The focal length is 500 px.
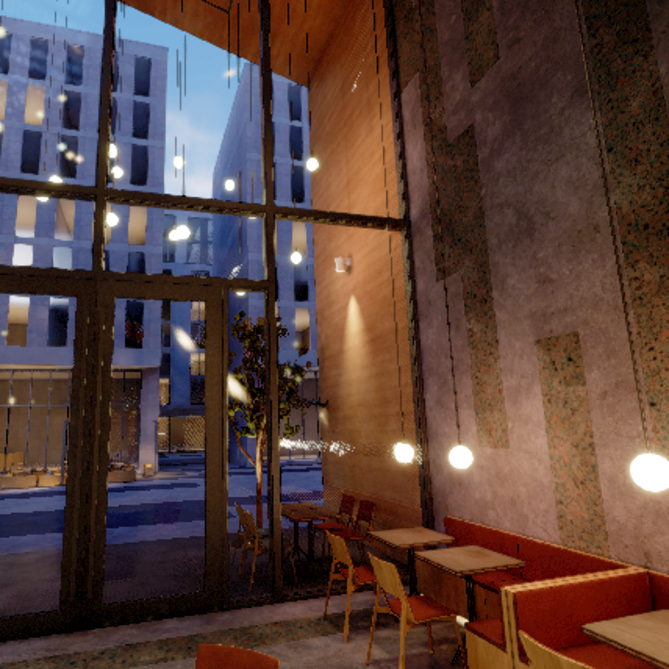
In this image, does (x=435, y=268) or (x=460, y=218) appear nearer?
(x=460, y=218)

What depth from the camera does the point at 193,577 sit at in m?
6.44

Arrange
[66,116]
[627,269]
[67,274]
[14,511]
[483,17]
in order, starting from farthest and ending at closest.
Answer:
[66,116] → [14,511] → [483,17] → [67,274] → [627,269]

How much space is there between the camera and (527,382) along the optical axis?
491cm

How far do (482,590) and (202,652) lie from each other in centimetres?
310

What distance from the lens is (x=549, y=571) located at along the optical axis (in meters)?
4.50

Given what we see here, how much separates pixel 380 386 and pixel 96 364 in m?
4.15

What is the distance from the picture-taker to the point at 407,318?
6.92m

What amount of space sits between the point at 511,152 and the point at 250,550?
6622 mm

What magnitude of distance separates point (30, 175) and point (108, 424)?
1129 inches

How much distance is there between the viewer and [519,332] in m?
5.02

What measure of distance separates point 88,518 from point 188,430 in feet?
185

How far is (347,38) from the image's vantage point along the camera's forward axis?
9.30 meters

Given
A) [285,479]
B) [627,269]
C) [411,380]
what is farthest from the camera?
[285,479]

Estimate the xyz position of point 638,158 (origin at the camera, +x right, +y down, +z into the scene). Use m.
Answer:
(2.26, -1.32, 3.91)

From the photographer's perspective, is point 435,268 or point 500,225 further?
point 435,268

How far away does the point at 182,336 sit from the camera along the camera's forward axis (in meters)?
53.5

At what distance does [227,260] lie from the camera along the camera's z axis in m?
38.9

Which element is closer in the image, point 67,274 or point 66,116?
point 67,274

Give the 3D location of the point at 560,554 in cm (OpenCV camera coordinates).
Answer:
(189, 185, 440)

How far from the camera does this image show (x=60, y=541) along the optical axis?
34.5 feet

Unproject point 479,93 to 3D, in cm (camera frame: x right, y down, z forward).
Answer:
(159, -270, 568)

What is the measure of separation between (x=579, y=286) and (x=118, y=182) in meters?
30.3
